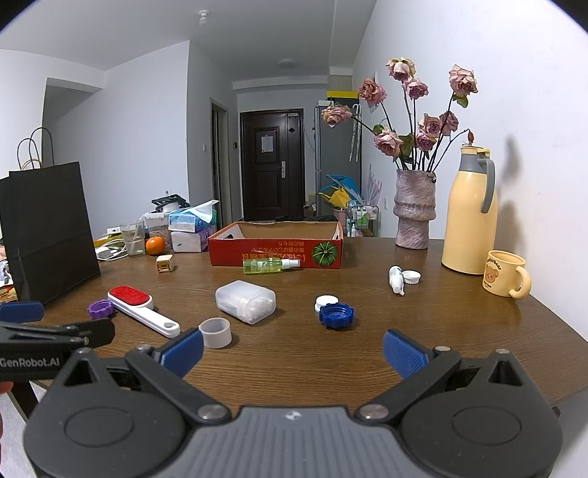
<question>How far away does the surface at column 150, row 465 sit from the point where this was shot?</question>
<answer>Around 3.2 cm.</answer>
<question>How far away does the white cap near column 325, row 302 sit from the point where this was shot?</question>
<answer>Around 45.1 cm.</answer>
<question>How far away does the surface at column 381, row 221 sit from the point where this was shot?</question>
<answer>Around 232.0 cm.</answer>
<question>How far away does the surface at column 129, row 72 sit from the point where this was shot?</question>
<answer>Around 262.1 cm.</answer>
<question>How far away does the surface at column 209, row 406 sit from the point where this was shot?</question>
<answer>Around 5.4 cm.</answer>
